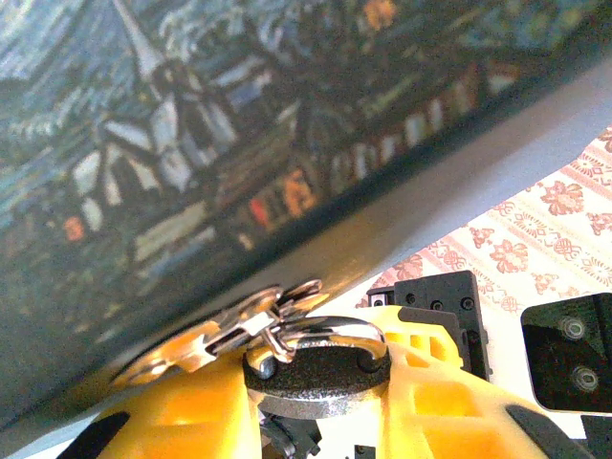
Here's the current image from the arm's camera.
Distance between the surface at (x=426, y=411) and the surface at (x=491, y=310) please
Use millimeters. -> That's roughly 730 millimeters.
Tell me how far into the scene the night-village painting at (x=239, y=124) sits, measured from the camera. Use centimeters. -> I'd say 4.8 centimeters.
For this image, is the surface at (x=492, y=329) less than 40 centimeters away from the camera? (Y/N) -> N
